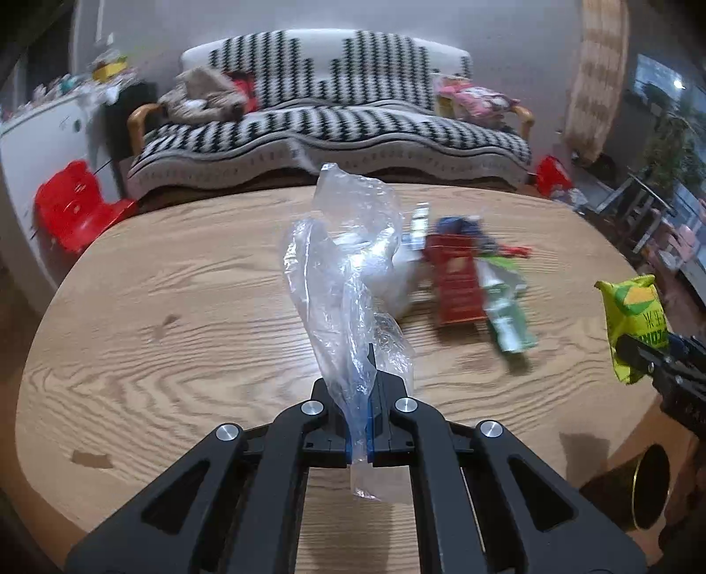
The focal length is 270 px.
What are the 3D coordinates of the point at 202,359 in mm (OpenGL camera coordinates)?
(-140, -68, -216)

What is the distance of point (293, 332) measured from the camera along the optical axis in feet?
0.810

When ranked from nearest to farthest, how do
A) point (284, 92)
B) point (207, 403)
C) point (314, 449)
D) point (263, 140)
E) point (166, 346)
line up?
point (314, 449), point (207, 403), point (166, 346), point (263, 140), point (284, 92)

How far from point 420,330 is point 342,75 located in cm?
133.1

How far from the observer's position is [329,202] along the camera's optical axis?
157 mm

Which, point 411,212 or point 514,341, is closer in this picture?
point 514,341

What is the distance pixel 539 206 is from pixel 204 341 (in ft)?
2.276

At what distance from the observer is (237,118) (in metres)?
0.792

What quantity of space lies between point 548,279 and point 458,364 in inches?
8.99

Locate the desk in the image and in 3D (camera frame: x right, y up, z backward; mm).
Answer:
(177,309), at (-196, -26, -252)

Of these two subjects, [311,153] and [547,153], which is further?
[547,153]

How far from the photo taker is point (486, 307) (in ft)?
0.827

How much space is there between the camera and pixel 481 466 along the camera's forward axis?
0.053m

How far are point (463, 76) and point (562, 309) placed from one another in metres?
1.502

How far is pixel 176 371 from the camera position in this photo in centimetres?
20.3

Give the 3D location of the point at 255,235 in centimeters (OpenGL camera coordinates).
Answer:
(-13.6, 7.0, -35.2)

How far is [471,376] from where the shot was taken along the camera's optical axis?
0.723ft

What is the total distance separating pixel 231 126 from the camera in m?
0.747

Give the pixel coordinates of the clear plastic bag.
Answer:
(349, 274)
